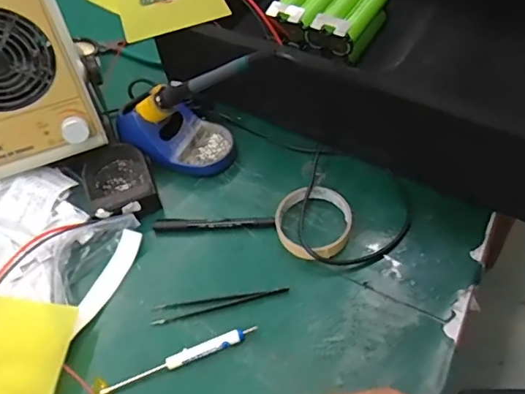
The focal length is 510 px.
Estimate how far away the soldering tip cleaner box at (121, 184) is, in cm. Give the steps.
Edge pixels: (82, 181), (154, 181)
Actual size across the view ≈ 8.6 cm
Size in the image = 154 - 82 = 72 px
Depth = focal length * actual size / size in the image = 510 * 8.6 / 72 = 60.9 cm
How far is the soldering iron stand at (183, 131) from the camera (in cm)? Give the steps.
Edge pixels: (128, 104), (227, 169)
Actual size across the view ≈ 14.7 cm
Size in the image = sqrt((227 - 128)^2 + (169 - 104)^2) = 118 px
Depth = focal length * actual size / size in the image = 510 * 14.7 / 118 = 63.5 cm
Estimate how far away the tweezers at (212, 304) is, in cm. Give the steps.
Edge pixels: (151, 322), (289, 287)
Actual size across the view ≈ 14.2 cm
Size in the image = sqrt((289 - 151)^2 + (322 - 287)^2) = 142 px
Depth = focal length * actual size / size in the image = 510 * 14.2 / 142 = 51.0 cm
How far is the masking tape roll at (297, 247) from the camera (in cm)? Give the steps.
Edge pixels: (274, 222), (353, 222)
Actual size across the view ≈ 8.5 cm
Size in the image = 353 - 274 = 79 px
Depth = focal length * actual size / size in the image = 510 * 8.5 / 79 = 54.9 cm
